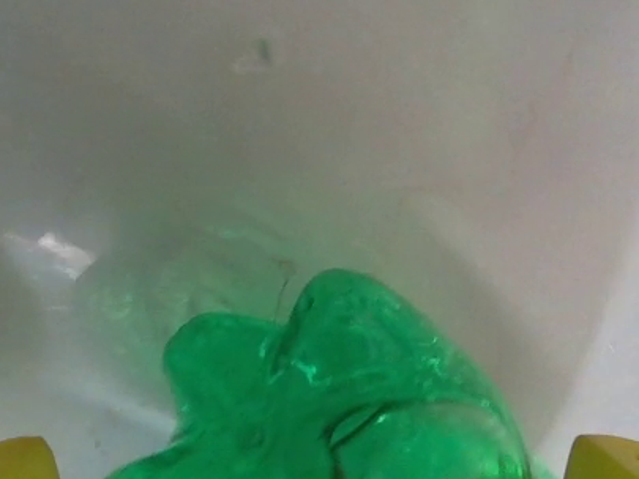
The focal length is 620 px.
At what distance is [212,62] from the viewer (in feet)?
0.295

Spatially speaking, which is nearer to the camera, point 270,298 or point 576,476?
point 576,476

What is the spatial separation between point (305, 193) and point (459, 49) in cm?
3.6

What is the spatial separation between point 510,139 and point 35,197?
84 mm

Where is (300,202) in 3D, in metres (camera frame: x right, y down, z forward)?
(-0.003, -0.006, 0.107)

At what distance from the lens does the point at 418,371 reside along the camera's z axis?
3.83 inches

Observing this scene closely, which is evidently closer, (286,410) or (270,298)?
(286,410)

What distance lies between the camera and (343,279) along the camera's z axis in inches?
4.21

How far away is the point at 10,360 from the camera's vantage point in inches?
3.94

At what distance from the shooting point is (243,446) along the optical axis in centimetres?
9.0

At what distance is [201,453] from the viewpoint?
0.295 ft

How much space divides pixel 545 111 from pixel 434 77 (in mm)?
27

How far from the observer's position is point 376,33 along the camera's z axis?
0.321ft

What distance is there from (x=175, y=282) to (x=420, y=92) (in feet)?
0.173

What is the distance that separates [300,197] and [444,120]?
1.15 inches

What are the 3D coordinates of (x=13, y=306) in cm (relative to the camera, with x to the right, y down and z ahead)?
(-4.8, 1.1, 9.6)

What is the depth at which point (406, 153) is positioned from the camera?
111 mm

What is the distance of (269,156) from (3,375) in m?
0.057

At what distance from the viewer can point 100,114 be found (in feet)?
0.286

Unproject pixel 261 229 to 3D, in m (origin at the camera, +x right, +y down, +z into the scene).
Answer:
(-0.010, -0.002, 0.107)
